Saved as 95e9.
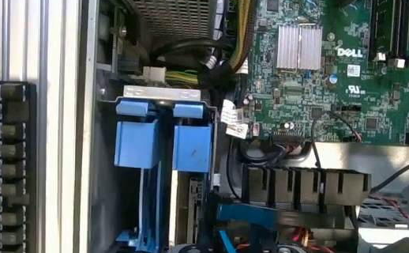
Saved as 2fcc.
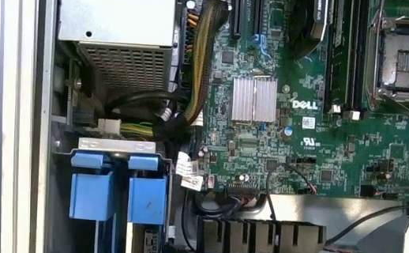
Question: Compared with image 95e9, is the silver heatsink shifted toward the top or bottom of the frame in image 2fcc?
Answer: bottom

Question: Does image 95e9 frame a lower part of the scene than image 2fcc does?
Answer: yes

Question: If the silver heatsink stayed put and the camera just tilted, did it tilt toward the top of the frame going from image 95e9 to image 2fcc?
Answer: yes

